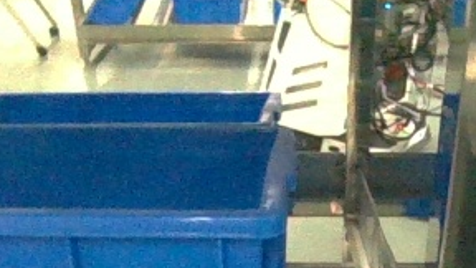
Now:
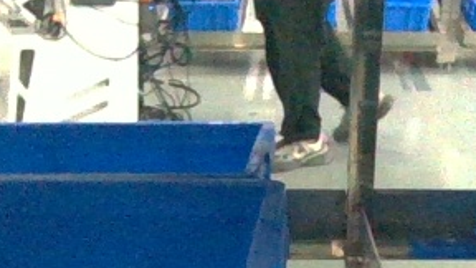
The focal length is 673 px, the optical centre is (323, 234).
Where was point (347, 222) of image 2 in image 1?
[346, 182]
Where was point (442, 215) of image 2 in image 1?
[430, 178]
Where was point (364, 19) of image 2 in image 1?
out of view
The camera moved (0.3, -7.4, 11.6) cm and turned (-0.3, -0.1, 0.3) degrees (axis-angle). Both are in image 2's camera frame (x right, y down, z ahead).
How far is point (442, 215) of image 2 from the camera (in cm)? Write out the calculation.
Match in image 1: (430, 178)
Lens distortion: small
Corrected for the turn = (430, 178) rotated by (0.3, 0.1, -0.3) degrees = (431, 174)
Shift in y = 174 - 215 = -41 px
Pixels from centre = 174 - 234 = -60 px
Depth = (focal length × move down - pixels from centre × move ahead) / shift = (673 × (-7.4) - (-60) × 11.6) / (-41) = (-4980.2 - (-696)) / (-41) = -4284.2 / (-41) = 104.5 cm
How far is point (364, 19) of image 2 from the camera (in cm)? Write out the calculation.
Match in image 1: out of view, so can't triangulate
Depth by eye ≈ 88.2 cm
